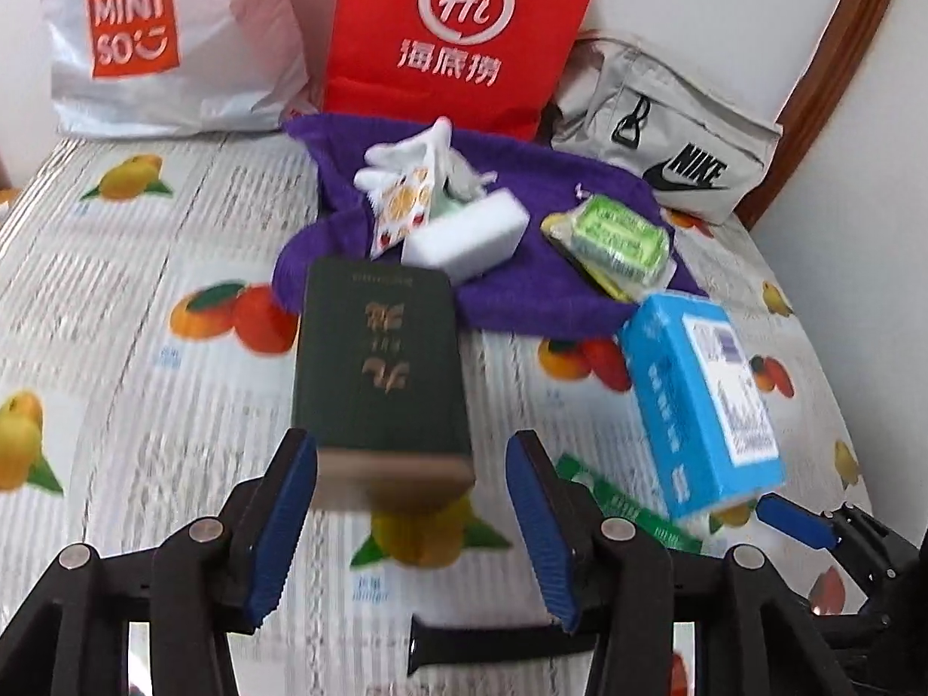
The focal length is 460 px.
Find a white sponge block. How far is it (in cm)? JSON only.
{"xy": [468, 241], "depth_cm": 28.0}
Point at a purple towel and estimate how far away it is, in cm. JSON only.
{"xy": [517, 297], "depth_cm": 29.5}
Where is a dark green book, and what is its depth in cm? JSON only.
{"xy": [382, 361], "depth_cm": 21.0}
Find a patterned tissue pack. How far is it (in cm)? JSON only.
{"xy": [401, 203], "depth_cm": 32.0}
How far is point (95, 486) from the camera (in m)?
0.191
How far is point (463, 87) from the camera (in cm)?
41.0
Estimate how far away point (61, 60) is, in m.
0.268
